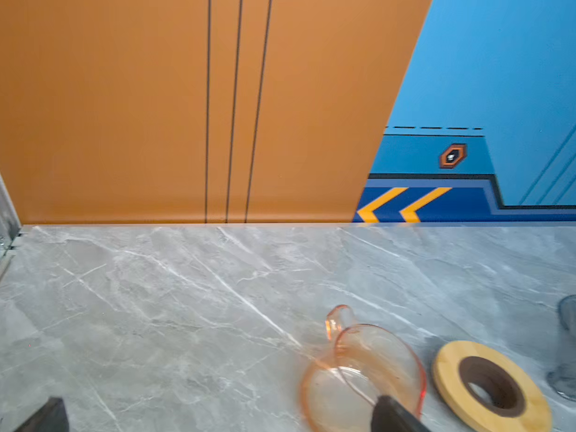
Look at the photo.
Query: Let me know how far beyond the spot at pixel [262, 409] the spot at pixel [191, 154] sits along the viewing direction. (Unit: mm) Format: JSON
Result: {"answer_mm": 162}
Query: What's nearer the camera in this picture, the spot at pixel [158, 382] or the spot at pixel [543, 33]? Format: JSON
Result: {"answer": "spot at pixel [158, 382]"}
Query: How far into the scene is the spot at pixel [444, 147], counting from the camera? (Unit: mm) Format: JSON
Result: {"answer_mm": 590}
Query: does the spot at pixel [195, 193] exceed 220 mm in distance from the camera
Format: JSON
Result: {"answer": true}
Query: What distance separates the spot at pixel [444, 147] from the spot at pixel [195, 193]? (Unit: mm) Format: JSON
Result: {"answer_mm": 420}
Query: How far away does the spot at pixel [78, 272] sit from the point where this was shot? (Unit: mm) Format: JSON
Result: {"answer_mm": 387}
Query: Estimate, in the real 3D scene, the distance from the spot at pixel [543, 33] to the spot at pixel [262, 409]. (Unit: mm) Format: JSON
Result: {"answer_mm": 586}
